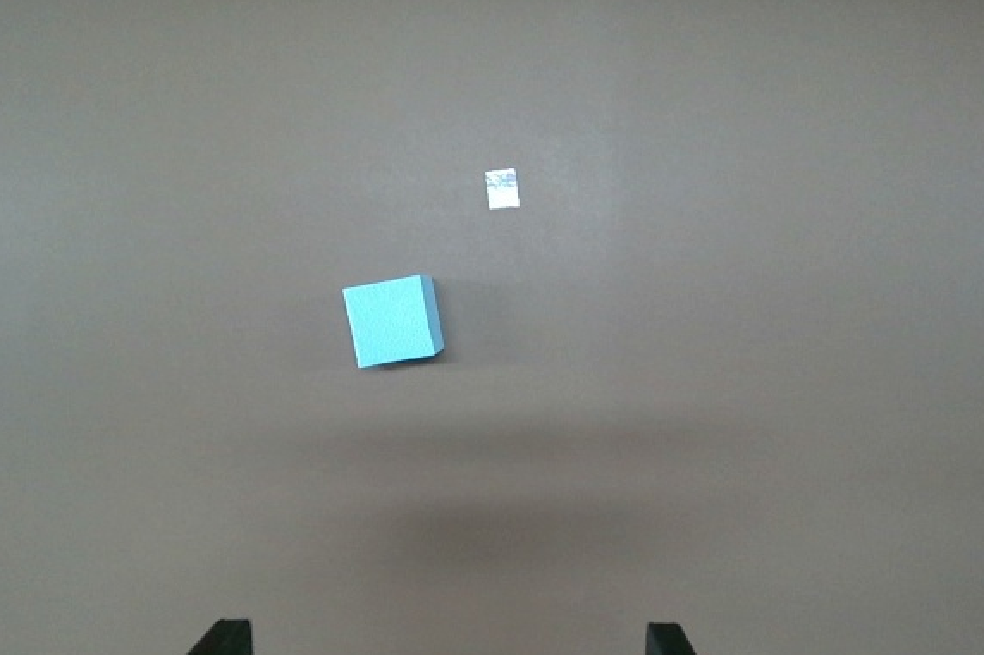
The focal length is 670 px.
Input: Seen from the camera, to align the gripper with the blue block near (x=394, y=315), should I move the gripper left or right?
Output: left
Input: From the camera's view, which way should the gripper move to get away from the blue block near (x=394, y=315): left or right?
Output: right
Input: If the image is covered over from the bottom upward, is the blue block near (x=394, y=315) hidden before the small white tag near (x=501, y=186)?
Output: yes
